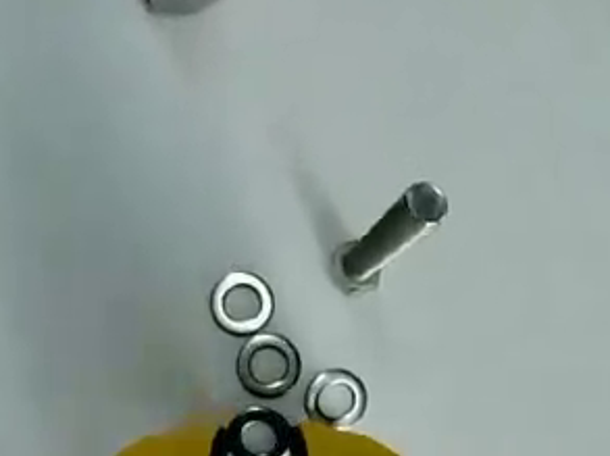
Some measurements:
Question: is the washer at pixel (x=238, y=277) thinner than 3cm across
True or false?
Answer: true

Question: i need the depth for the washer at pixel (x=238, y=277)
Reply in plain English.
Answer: The camera sees the washer at pixel (x=238, y=277) at a depth of 0.136m.

